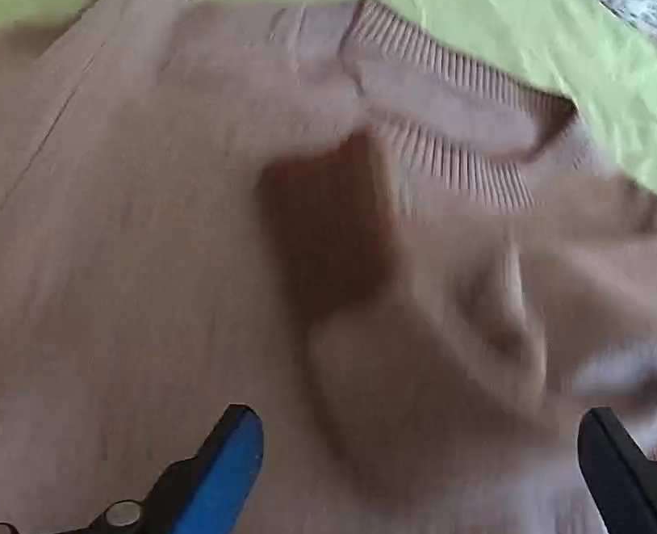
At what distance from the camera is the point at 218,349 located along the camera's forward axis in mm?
156

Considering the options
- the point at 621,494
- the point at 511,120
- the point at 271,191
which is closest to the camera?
the point at 621,494

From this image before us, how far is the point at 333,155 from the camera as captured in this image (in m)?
0.20

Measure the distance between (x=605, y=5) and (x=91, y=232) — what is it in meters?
0.45

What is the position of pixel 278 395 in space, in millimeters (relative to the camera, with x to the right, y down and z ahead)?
(-17, 41, 157)

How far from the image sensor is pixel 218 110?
0.617ft

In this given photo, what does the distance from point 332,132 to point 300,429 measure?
12.3 cm

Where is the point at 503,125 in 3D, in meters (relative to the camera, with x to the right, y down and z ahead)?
(0.097, -0.082, 0.262)

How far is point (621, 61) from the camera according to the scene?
1.124 ft

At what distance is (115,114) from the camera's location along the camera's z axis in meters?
0.16

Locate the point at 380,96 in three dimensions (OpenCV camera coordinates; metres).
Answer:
(0.023, -0.083, 0.232)

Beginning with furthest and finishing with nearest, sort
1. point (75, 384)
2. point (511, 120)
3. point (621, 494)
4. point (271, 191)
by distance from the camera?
1. point (511, 120)
2. point (271, 191)
3. point (75, 384)
4. point (621, 494)

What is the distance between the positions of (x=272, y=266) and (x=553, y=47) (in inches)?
11.11

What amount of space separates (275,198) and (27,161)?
0.09 m

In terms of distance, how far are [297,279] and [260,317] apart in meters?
0.02

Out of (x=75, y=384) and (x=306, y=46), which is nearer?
(x=75, y=384)

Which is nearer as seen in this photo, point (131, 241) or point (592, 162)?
point (131, 241)

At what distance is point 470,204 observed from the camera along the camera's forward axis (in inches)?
9.11

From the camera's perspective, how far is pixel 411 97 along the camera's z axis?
0.24 meters

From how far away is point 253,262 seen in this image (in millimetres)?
171

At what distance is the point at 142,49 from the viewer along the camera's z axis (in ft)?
0.58

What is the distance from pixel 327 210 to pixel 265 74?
7.2 centimetres

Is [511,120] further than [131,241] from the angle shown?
Yes
